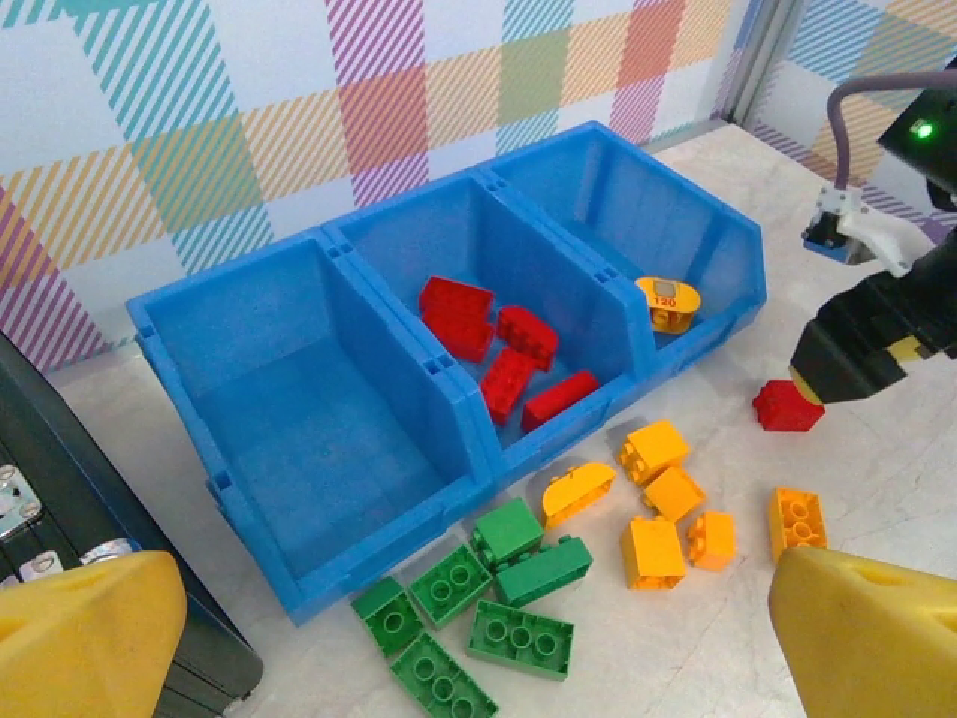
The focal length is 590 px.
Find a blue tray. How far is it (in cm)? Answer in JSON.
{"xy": [347, 440], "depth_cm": 47.3}
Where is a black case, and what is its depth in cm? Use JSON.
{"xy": [91, 509], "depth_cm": 21.3}
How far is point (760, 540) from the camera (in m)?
0.435
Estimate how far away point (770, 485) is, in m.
0.465
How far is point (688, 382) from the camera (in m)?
0.526
